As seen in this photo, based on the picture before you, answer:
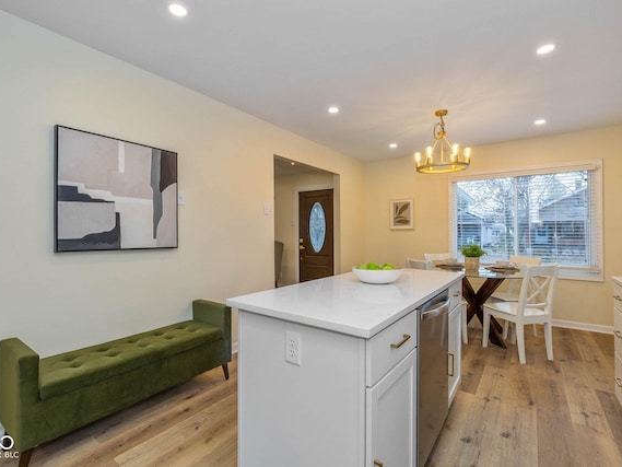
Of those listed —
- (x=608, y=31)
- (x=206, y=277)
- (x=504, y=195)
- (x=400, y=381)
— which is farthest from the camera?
(x=504, y=195)

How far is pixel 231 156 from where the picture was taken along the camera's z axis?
10.7ft

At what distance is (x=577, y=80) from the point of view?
2.58 m

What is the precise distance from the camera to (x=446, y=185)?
15.8 feet

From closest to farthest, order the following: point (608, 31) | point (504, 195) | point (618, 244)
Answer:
point (608, 31)
point (618, 244)
point (504, 195)

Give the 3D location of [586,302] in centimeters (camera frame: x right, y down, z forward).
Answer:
(344, 86, 384)

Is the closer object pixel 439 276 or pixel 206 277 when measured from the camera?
pixel 439 276

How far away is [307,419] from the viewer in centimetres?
120

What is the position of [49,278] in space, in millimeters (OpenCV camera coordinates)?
(-1679, 288, 2048)

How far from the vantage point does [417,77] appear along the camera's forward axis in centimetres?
256

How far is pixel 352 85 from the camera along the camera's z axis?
2.75 m

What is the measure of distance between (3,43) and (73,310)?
167 cm

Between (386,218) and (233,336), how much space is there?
131 inches

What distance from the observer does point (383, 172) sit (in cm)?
550

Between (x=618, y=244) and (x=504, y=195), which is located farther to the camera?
(x=504, y=195)

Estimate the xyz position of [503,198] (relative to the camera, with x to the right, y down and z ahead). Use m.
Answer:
(2.75, -0.50, 4.41)

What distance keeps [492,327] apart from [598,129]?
276 centimetres

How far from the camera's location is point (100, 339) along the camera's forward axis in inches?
89.3

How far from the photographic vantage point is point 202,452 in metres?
1.76

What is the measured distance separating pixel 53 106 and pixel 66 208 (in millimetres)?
662

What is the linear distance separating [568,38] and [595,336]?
11.1 feet

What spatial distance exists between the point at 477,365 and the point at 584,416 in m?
0.87

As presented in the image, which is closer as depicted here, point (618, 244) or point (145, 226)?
point (145, 226)
